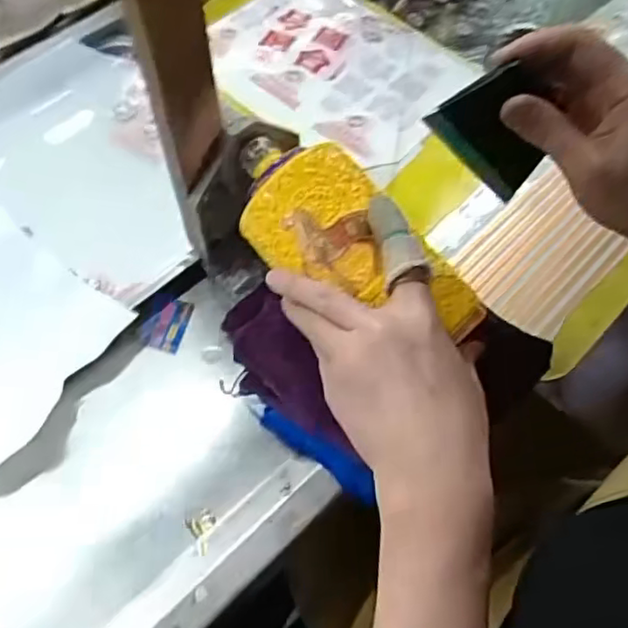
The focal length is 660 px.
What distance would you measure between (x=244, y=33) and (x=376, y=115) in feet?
0.585

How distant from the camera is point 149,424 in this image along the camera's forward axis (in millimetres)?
856

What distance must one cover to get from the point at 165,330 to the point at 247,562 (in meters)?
0.188

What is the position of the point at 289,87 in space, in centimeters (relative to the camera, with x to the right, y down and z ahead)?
(-2.4, -22.1, 64.9)

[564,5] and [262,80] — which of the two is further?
[564,5]

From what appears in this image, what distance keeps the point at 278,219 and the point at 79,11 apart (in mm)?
400

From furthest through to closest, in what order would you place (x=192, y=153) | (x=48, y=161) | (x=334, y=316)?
(x=48, y=161), (x=192, y=153), (x=334, y=316)

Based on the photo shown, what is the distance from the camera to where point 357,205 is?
16.14 inches

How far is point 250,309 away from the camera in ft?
1.667

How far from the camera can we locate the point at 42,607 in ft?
2.735

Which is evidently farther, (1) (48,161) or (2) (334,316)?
(1) (48,161)

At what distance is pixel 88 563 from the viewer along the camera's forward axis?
859 mm

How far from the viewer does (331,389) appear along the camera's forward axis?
1.180 feet

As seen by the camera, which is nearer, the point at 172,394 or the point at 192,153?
the point at 192,153

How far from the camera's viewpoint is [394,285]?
374 millimetres

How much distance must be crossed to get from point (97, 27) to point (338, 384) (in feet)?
1.585

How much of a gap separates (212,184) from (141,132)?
21.1cm

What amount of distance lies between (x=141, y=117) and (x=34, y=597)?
60.8 cm

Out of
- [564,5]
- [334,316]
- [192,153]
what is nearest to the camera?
[334,316]

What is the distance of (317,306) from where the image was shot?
15.47 inches

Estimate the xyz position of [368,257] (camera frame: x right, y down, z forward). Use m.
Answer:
(0.033, -0.034, 0.398)

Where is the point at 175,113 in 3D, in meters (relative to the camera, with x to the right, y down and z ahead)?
(-0.082, -0.119, 0.394)

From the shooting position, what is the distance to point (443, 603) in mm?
306
